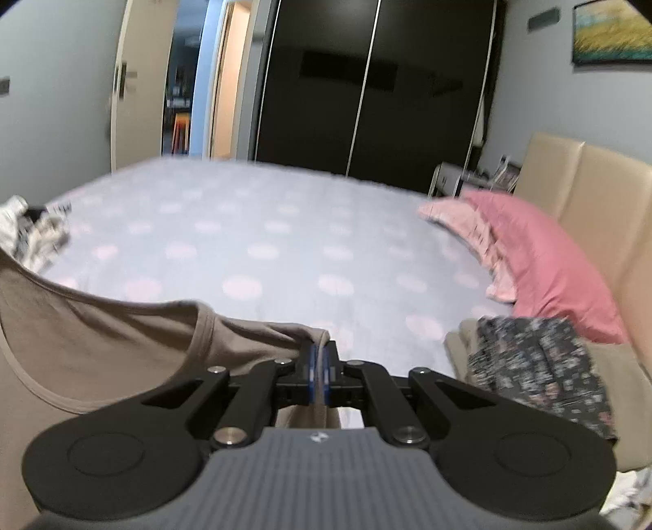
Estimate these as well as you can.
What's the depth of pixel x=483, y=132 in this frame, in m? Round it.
1.95 m.

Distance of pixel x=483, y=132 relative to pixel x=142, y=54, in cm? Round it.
263 cm.

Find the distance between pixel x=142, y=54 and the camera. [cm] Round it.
145 cm.

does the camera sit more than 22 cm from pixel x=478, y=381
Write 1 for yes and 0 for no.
1

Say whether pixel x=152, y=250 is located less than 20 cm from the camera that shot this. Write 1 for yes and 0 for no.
0

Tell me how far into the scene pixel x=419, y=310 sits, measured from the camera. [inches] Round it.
22 in.

